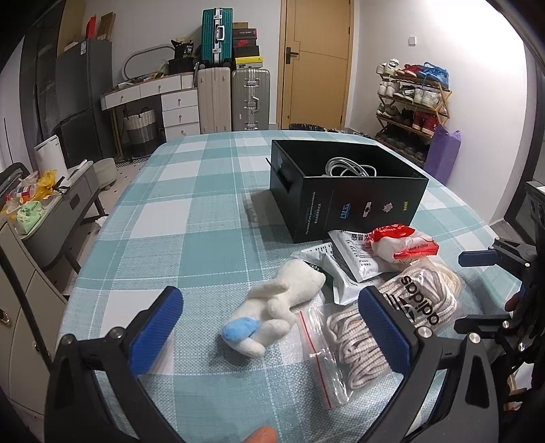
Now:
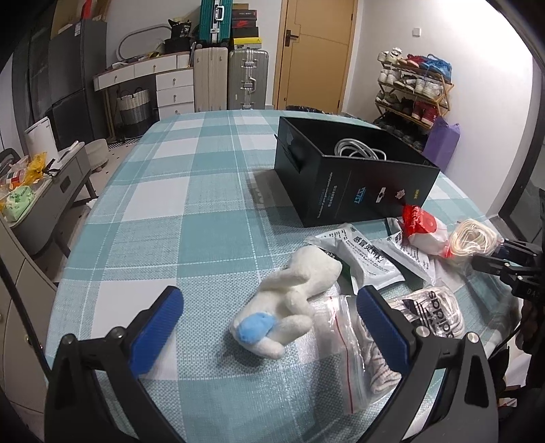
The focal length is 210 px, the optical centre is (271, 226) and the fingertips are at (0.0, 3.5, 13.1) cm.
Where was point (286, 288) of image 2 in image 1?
[268, 296]
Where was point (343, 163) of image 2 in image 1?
[325, 182]
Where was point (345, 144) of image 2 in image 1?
[335, 163]
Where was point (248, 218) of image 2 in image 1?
[242, 236]
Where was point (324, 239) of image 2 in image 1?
[309, 253]
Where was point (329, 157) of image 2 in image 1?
[310, 178]
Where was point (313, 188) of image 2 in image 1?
[298, 207]
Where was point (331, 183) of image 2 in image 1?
[315, 201]
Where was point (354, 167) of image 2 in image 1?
[336, 185]
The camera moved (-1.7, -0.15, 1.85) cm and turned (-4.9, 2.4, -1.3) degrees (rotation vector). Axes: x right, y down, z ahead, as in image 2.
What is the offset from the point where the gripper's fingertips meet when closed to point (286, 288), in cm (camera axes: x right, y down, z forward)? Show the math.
Match in image 1: (268, 296)
Lens distortion: small
Corrected for the turn = (268, 296) rotated by (4.9, -2.4, 1.3) degrees = (258, 276)
Parallax in x = 258 − 286 = -28 px
Pixels from centre = 258 − 271 = -13 px
Depth = (focal length × move right − pixels from centre × move ahead) / parallax = (210 × (-1.7) − (-13) × 1.85) / (-28) = (-357 − (-24.05)) / (-28) = -332.95 / (-28) = 11.9 cm
Right of the camera = (x − centre x) × depth / focal length = (286 − 271) × 11.9 / 210 = 0.8 cm
Down from the camera = (y − centre y) × depth / focal length = (288 − 226) × 11.9 / 210 = 3.5 cm
Offset = (right, down, depth) − fingertips = (0.8, 3.5, 11.9) − (0.0, 3.5, 13.1) = (0.8, 0.0, -1.2) cm
Between the fingers? yes
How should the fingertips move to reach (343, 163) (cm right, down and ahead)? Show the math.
Match in image 1: (325, 182)
Lens distortion: too large to triangulate
Depth ≈ 15.4 cm
Right of the camera ≈ 5.7 cm
Down from the camera ≈ -5.0 cm
Offset = (right, down, depth) − fingertips = (5.7, -5.0, 15.4) − (0.0, 3.5, 13.1) = (5.7, -8.5, 2.3) cm
Between the fingers? no
